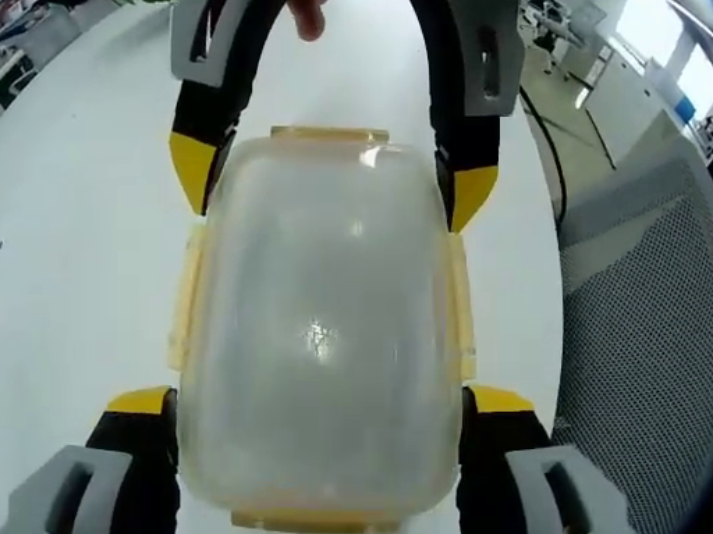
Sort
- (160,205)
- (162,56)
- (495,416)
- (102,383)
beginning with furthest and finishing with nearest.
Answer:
1. (162,56)
2. (160,205)
3. (102,383)
4. (495,416)

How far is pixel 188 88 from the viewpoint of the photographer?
0.077m

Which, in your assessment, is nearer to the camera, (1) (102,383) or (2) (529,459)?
(2) (529,459)

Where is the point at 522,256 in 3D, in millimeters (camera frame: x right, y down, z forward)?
(134, -7, 211)

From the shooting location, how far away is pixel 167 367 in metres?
0.151

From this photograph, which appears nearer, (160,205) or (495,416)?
(495,416)

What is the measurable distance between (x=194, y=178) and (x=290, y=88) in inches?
8.15

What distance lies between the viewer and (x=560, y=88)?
188.5 centimetres

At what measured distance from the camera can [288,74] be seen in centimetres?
26.5

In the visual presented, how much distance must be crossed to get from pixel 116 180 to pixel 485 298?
1.070ft

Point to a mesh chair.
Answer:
[649,320]

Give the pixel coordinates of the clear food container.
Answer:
[318, 341]

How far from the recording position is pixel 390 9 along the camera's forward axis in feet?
1.254

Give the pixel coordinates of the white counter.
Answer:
(49, 251)

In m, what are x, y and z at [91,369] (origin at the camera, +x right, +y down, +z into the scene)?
(-0.188, 0.078, 0.138)

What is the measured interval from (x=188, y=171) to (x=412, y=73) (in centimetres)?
29.8

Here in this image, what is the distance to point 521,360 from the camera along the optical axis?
180mm

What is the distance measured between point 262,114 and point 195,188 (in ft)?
0.542

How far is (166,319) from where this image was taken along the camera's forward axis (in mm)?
162

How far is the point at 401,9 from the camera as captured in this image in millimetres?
388
